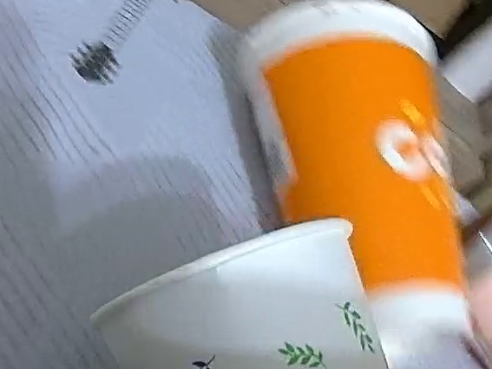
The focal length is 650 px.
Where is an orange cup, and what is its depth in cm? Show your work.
Position in the image: (341, 71)
Opposite edges: (279, 197), (444, 152)
Span in the image = sqrt((444 - 279)**2 + (197 - 152)**2) = 171 px
Actual span ~ 6.7 cm
Distance from the camera = focal length * actual span / span in the image = 650 * 6.7 / 171 = 25.5 cm
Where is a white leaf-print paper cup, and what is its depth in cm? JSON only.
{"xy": [254, 365], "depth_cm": 12.9}
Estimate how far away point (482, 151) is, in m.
0.676
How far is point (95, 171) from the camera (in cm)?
23.0
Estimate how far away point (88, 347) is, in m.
0.194
